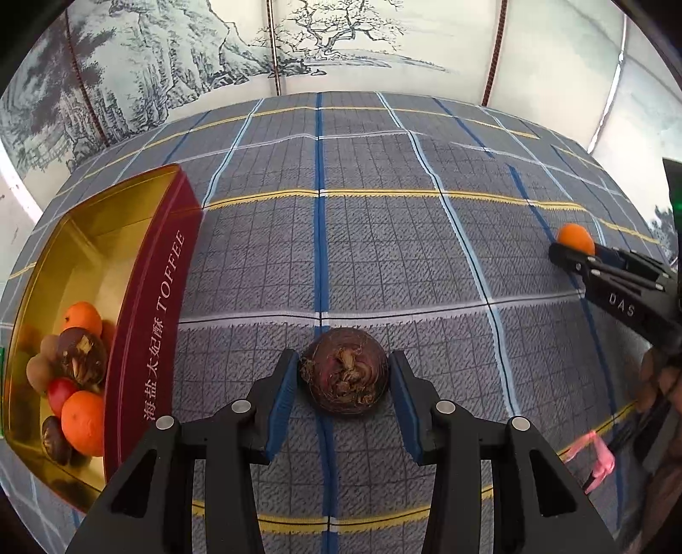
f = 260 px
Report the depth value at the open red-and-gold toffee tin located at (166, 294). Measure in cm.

13 cm.

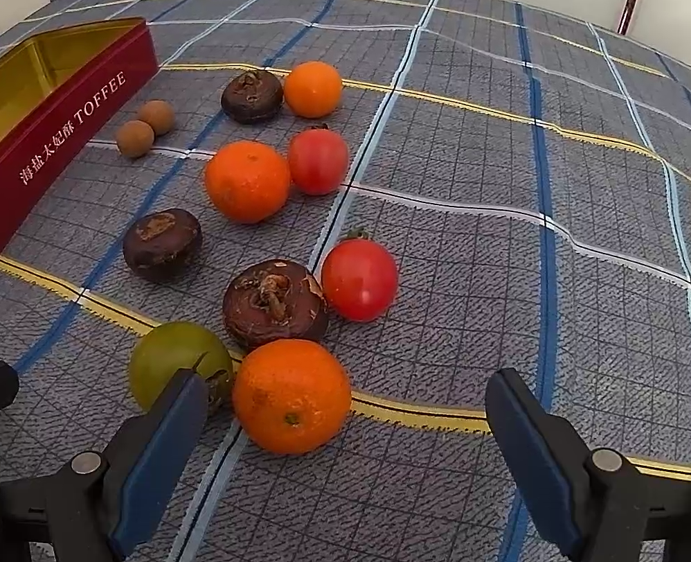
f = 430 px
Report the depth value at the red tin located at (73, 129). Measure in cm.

23 cm.

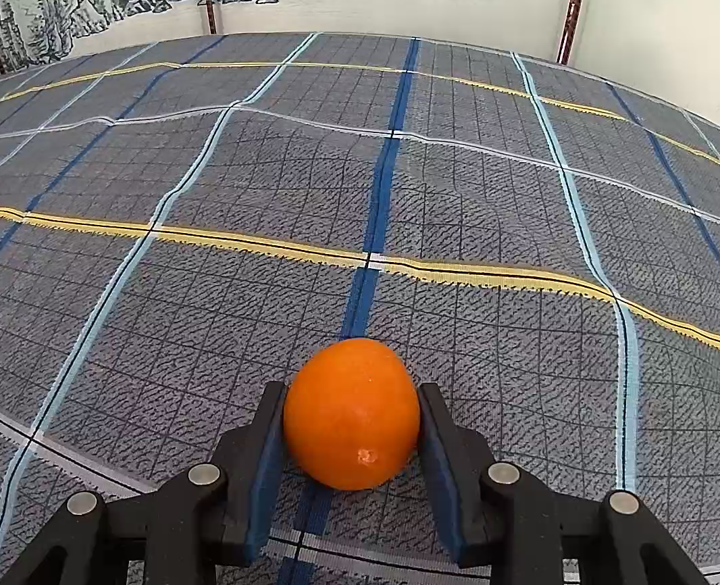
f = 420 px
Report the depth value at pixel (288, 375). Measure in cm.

13 cm.

